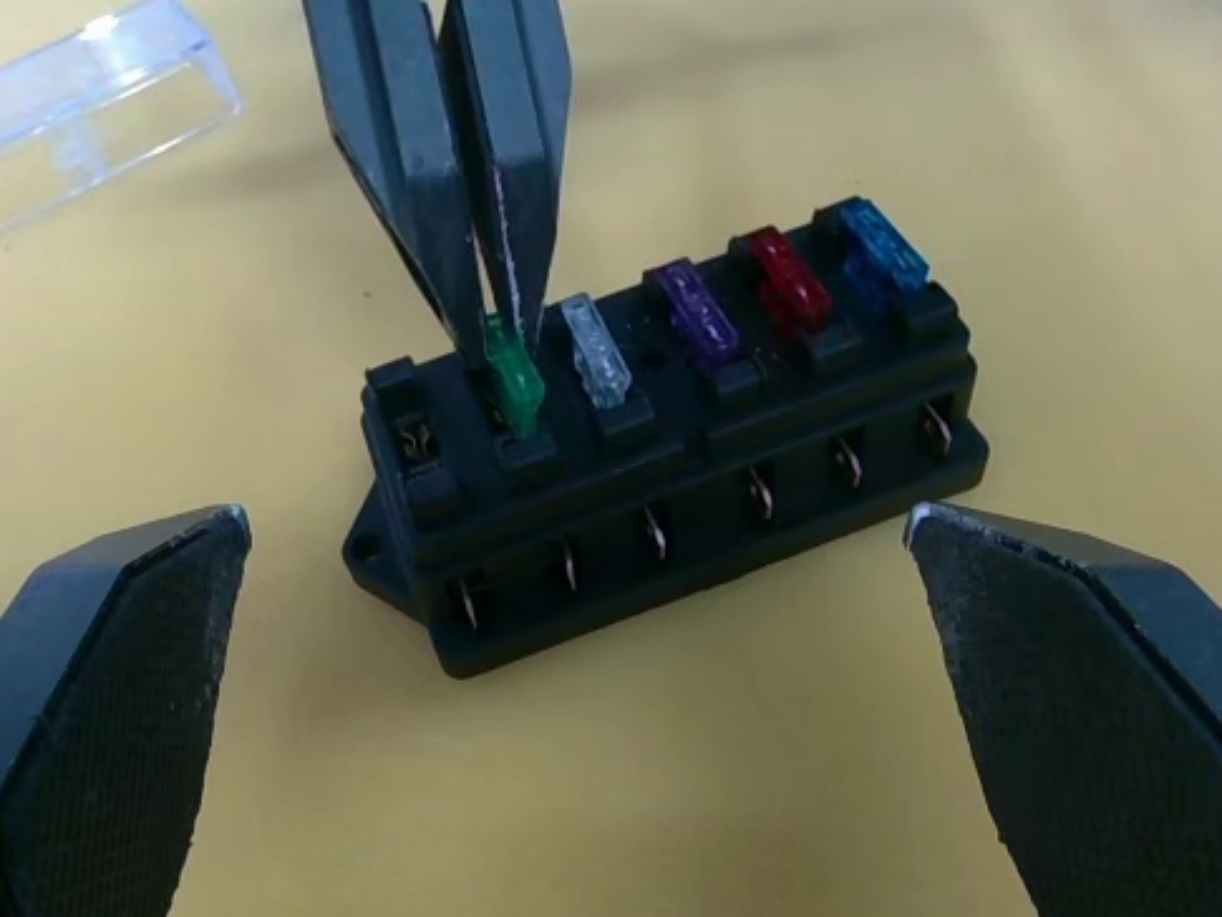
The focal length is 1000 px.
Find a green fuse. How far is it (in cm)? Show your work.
Position in the image: (515, 389)
Endpoints: (503, 318), (531, 436)
Span in pixels = √((531 − 503)² + (436 − 318)²) = 121 px
Real span ≈ 1.9 cm
Distance from the camera = focal length × real span ÷ span in pixels = 1000 × 1.9 ÷ 121 = 15.7 cm
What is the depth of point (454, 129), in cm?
14.1
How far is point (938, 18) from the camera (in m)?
0.240
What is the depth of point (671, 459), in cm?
14.8
